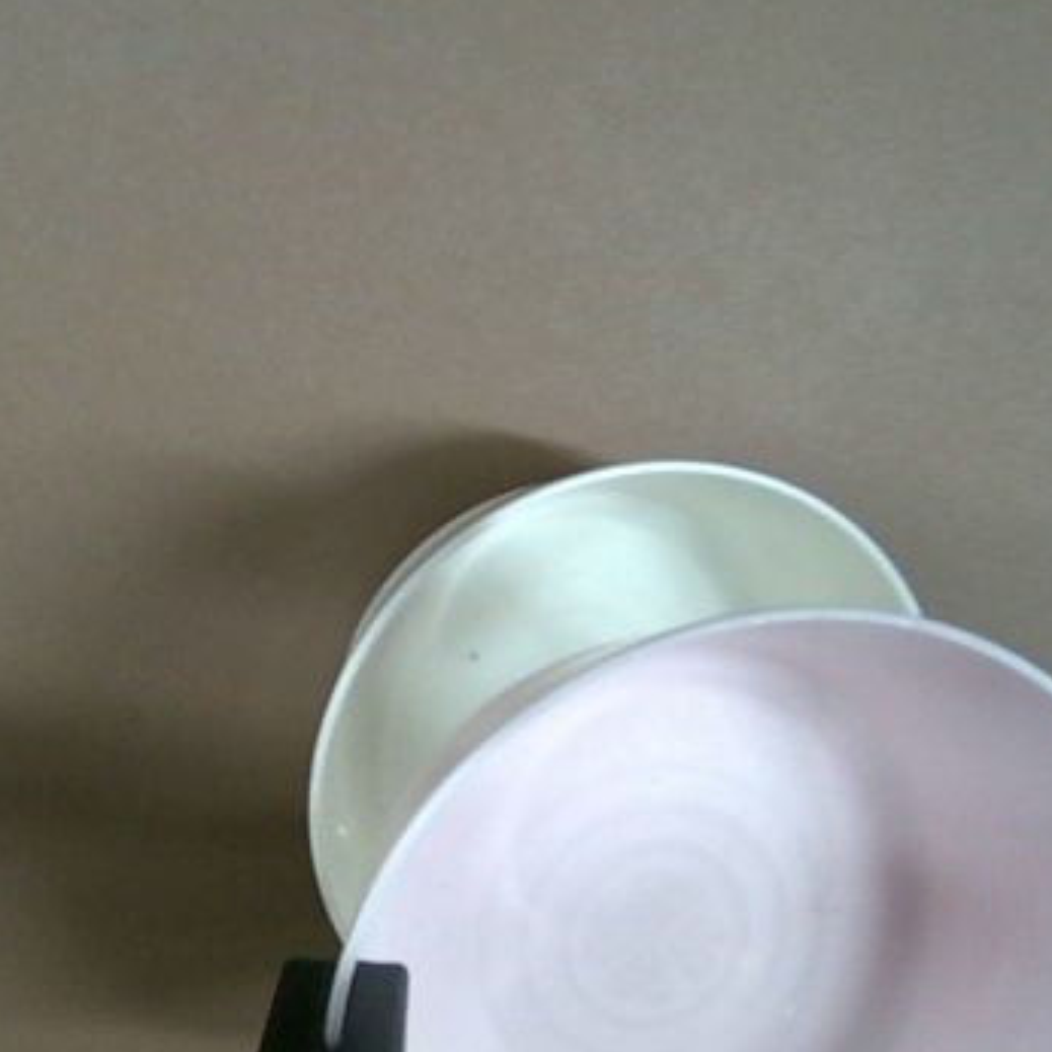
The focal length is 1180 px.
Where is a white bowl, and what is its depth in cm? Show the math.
Pixel: (560, 606)
Edge pixels: (312, 777), (810, 497)
Size in the image = √((810 − 312)² + (777 − 497)²) = 571 px
Real size ≈ 10.9 cm
Distance = focal length × real size / size in the image = 1180 × 10.9 / 571 = 22.5 cm
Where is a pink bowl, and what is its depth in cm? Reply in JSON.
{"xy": [804, 959], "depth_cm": 19.4}
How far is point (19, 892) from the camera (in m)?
0.236
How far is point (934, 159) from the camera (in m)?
0.226
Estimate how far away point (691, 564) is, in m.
0.228
